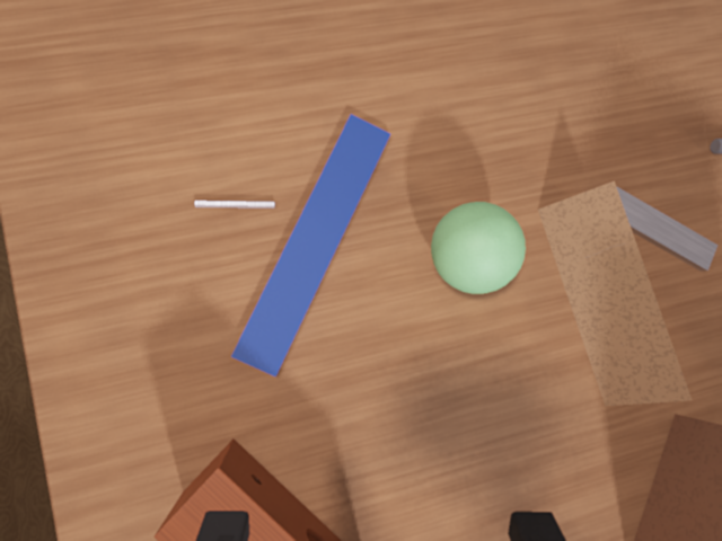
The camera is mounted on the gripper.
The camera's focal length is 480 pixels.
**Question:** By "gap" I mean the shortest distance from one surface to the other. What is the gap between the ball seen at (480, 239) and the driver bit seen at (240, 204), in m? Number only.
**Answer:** 0.102

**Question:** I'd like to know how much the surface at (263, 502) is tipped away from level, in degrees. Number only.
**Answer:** 89

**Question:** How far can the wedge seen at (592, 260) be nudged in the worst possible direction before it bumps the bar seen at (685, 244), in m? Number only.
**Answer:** 0.011

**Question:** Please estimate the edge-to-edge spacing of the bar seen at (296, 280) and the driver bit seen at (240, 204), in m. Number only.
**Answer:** 0.017

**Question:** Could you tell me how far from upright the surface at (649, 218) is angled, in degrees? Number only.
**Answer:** 90

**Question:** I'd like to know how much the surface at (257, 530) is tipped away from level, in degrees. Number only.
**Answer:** 0

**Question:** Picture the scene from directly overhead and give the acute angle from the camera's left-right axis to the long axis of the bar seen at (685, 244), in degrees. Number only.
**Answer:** 28

